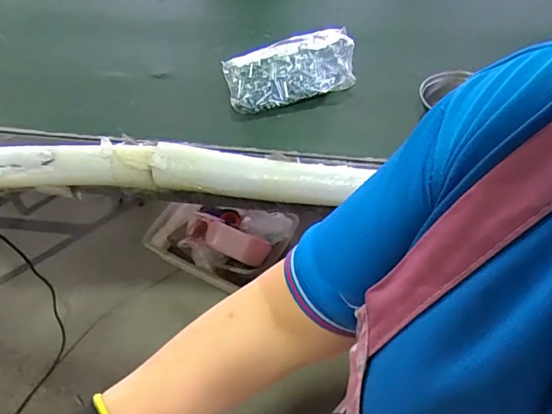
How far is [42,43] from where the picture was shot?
3.762 ft

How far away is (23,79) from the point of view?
3.329 feet

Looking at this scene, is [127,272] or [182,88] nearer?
[182,88]

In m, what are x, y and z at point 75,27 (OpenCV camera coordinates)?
(-0.495, -0.442, 1.130)

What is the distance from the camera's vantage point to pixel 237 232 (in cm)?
166.6

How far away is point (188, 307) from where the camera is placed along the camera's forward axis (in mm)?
1712

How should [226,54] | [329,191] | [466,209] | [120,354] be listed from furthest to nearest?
[120,354] → [226,54] → [329,191] → [466,209]

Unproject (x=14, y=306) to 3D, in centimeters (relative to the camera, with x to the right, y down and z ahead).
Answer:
(-98.9, 37.7, 173.2)

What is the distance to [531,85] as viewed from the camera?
22.6cm

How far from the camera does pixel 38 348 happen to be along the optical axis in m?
1.72

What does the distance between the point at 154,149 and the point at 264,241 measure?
88.9 cm

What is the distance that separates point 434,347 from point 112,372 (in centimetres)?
152.6

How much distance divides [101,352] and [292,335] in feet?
4.62

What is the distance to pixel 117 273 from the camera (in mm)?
1760

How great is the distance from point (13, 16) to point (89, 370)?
3.555 ft

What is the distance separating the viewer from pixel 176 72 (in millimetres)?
1046

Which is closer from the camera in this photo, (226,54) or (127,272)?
(226,54)

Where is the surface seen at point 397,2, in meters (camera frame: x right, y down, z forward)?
(0.369, -0.618, 1.387)

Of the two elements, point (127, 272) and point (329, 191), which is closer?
point (329, 191)

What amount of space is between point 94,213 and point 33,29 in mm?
1108

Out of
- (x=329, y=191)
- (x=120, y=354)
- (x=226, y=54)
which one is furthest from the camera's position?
(x=120, y=354)

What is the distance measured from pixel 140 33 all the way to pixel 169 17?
11.3cm

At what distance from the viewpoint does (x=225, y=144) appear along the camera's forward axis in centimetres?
86.3
